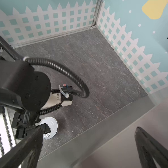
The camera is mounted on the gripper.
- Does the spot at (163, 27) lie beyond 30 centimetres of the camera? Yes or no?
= yes
